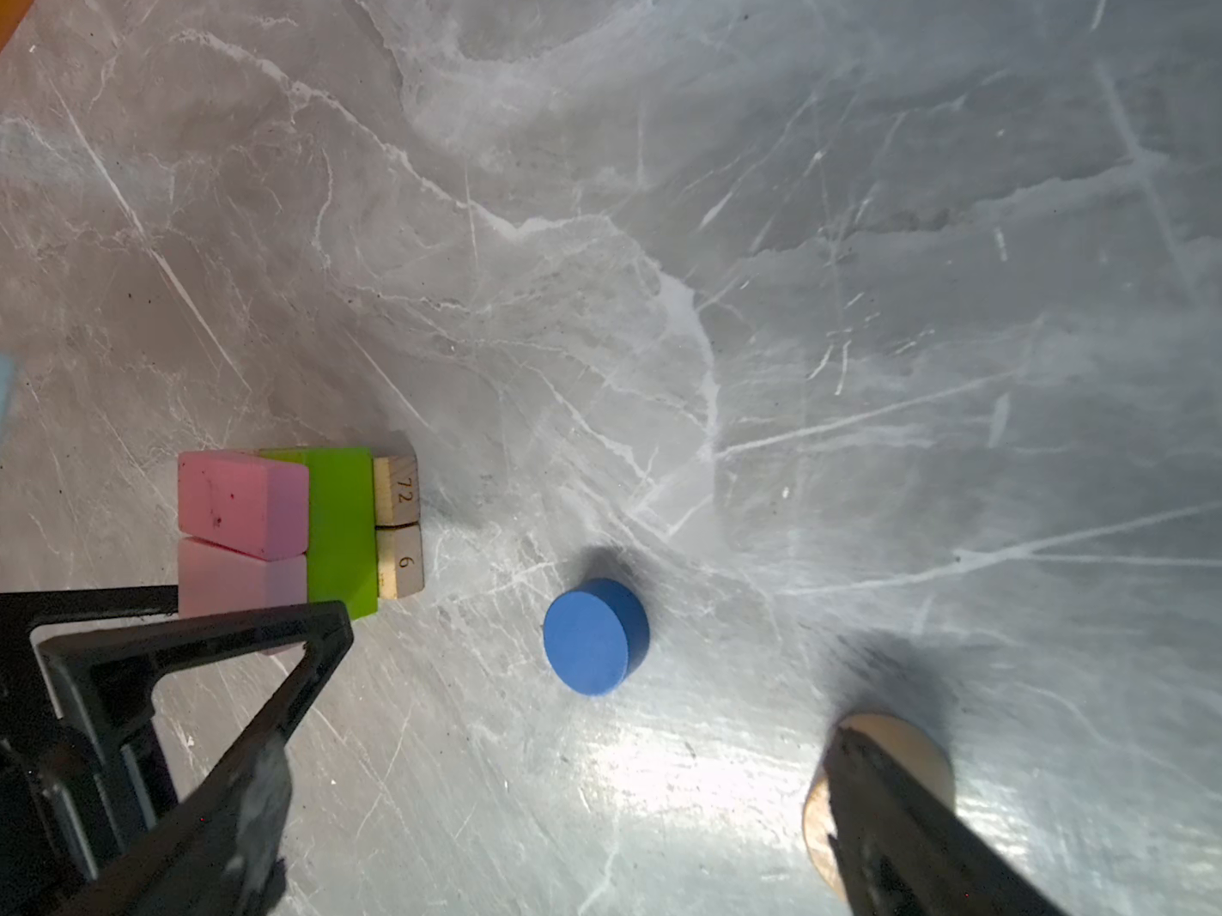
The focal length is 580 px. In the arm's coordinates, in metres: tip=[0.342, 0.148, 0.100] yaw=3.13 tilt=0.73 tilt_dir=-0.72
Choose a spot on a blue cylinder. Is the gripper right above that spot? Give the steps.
Blue cylinder: at (595, 638)
Where the gripper would land: (722, 614)
Gap right in the image ≈ -0.033 m
Gap up in the image ≈ -0.008 m
Image right, in the arm's axes = (cos(yaw), sin(yaw)) = (cos(3.13), sin(3.13)) = (-1.000, 0.012)
Image up, in the arm's axes = (-sin(yaw), cos(yaw)) = (-0.012, -1.000)
Move = gap right × image right + gap up × image up = -0.033 × (-1.000, 0.012) + (-0.008) × (-0.012, -1.000) = (0.033, 0.008) m
Goal = tip + move = (0.342, 0.148) + (0.033, 0.008) = (0.375, 0.156) m
Distance to move = √(0.033² + 0.008²) = 0.034 m
Lined up (within 0.02 m)? 0.034 ≥ 0.02, so no
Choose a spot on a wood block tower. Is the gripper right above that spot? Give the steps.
Wood block tower: at (288, 530)
Where the gripper would land: (722, 614)
Gap right in the image ≈ -0.128 m
Gap up in the image ≈ 0.019 m
Image right, in the arm's axes = (cos(yaw), sin(yaw)) = (cos(3.13), sin(3.13)) = (-1.000, 0.012)
Image up, in the arm's axes = (-sin(yaw), cos(yaw)) = (-0.012, -1.000)
Move = gap right × image right + gap up × image up = -0.128 × (-1.000, 0.012) + 0.019 × (-0.012, -1.000) = (0.128, -0.021) m
Goal = tip + move = (0.342, 0.148) + (0.128, -0.021) = (0.470, 0.127) m
Distance to move = √(0.128² + (-0.021)²) = 0.130 m
Lined up (within 0.02 m)? 0.130 ≥ 0.02, so no
